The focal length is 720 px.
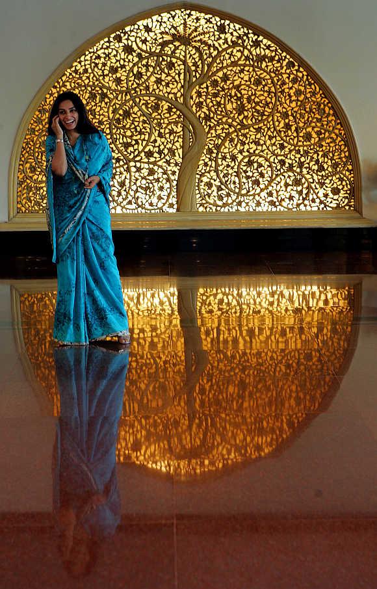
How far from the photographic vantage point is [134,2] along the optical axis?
7156 mm

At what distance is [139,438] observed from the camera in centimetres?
247

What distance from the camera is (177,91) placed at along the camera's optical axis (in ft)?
24.2

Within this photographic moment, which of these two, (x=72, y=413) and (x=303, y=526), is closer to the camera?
(x=303, y=526)

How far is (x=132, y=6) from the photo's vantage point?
7156 mm

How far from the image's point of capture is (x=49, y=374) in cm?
322

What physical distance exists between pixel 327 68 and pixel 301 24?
1.67ft

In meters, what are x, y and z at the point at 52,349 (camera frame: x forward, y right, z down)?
(3.69, -0.69, 0.28)

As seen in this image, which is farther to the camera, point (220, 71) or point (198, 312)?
point (220, 71)

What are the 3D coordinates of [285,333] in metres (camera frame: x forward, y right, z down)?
(3.94, 0.53, 0.21)

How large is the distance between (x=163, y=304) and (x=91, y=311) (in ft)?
3.36

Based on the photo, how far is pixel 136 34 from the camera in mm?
7289

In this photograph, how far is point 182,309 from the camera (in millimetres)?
4613

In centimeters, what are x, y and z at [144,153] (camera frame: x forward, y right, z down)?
(746, -45, -146)

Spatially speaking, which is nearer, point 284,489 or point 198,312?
point 284,489

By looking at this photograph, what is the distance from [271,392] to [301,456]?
0.63 meters

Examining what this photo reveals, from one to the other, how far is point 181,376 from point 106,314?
80cm

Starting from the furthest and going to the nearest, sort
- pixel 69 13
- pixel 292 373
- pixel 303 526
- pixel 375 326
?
1. pixel 69 13
2. pixel 375 326
3. pixel 292 373
4. pixel 303 526

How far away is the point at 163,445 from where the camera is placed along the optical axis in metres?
2.40

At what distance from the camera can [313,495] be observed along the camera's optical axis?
203 cm

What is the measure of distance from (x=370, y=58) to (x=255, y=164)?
1.57 meters

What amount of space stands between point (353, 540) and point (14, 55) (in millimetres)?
6567

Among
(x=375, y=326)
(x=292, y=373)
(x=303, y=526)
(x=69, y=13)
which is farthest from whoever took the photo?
(x=69, y=13)
